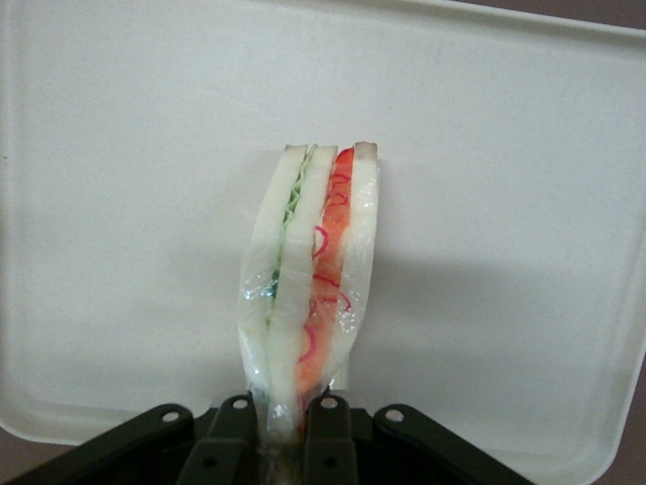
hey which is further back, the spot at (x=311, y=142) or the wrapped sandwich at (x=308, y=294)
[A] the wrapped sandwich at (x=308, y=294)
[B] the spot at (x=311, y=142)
[B]
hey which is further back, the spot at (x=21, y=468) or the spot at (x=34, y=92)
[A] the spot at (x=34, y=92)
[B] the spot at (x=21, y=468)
[B]
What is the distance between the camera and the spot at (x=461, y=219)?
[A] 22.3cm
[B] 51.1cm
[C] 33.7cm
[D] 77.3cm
[A]
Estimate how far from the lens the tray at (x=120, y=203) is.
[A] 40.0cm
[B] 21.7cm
[B]
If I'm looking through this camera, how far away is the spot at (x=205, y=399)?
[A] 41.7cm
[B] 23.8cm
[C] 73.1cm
[B]
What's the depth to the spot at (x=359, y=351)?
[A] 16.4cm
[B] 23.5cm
[B]
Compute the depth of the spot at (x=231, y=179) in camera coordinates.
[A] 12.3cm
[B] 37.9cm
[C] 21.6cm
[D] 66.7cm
[C]
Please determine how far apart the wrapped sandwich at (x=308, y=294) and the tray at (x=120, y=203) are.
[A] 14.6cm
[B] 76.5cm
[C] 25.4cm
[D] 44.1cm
[A]
